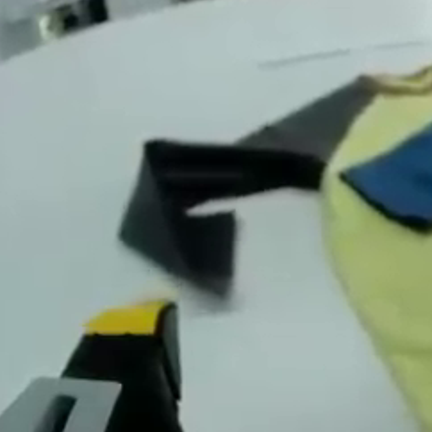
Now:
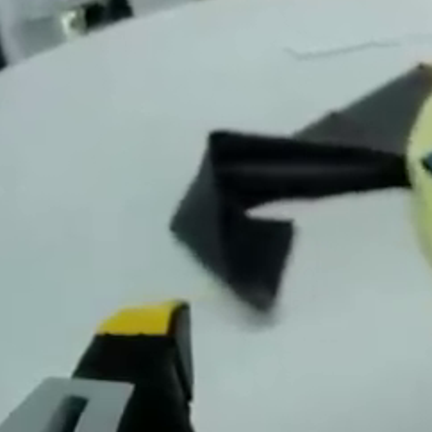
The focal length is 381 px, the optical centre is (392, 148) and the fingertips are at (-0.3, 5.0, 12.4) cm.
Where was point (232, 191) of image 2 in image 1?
[177, 193]
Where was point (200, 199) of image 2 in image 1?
[147, 202]
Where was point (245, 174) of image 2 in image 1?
[189, 178]
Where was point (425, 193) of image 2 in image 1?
[338, 209]
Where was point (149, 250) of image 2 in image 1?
[98, 256]
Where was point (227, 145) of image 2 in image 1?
[165, 153]
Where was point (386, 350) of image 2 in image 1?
[297, 361]
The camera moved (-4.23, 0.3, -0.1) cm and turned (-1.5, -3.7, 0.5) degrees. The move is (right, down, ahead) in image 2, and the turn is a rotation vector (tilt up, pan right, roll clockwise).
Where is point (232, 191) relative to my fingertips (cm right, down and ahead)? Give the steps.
Same point in image 1: (177, 193)
Lens distortion: too large to triangulate
Depth: about 28.4 cm
Right of the camera: about -12.8 cm
Down from the camera: about 3.4 cm
Offset = (right, down, depth) - fingertips = (-12.8, 3.4, 28.4) - (-0.3, 5.0, 12.4) = (-12.5, -1.6, 16.0) cm
Would closing now pinch that exact spot? no
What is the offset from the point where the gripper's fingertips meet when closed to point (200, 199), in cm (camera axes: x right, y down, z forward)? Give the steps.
Same point in image 1: (147, 202)
Lens distortion: too large to triangulate
Depth: about 26.2 cm
Right of the camera: about -14.6 cm
Down from the camera: about 3.8 cm
Offset = (right, down, depth) - fingertips = (-14.6, 3.8, 26.2) - (-0.3, 5.0, 12.4) = (-14.3, -1.2, 13.8) cm
Would closing now pinch that exact spot? no
